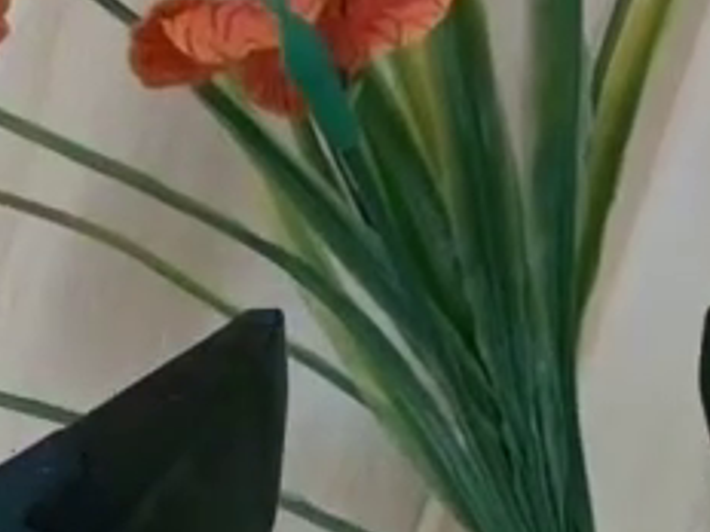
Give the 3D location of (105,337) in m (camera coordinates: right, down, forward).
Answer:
(-0.082, 0.023, 0.338)

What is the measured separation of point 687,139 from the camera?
0.316 meters

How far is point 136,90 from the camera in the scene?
34.6cm

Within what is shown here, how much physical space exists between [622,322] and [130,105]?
0.597 ft

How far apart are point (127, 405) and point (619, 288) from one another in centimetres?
25.4

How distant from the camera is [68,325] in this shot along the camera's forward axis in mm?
341

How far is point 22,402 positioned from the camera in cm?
34.0

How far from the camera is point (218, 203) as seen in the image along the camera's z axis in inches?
13.27

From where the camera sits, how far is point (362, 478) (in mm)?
321

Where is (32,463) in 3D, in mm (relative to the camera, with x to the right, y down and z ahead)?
(-23, 14, 73)

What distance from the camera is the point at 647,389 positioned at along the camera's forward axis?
311mm

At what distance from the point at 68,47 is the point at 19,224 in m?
0.065

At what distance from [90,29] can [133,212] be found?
6.9cm

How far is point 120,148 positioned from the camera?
13.57 inches

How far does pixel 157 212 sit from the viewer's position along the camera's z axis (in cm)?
34.0

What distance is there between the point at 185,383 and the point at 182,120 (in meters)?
0.266

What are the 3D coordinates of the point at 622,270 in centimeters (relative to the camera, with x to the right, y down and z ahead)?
(8.6, 0.1, 31.5)
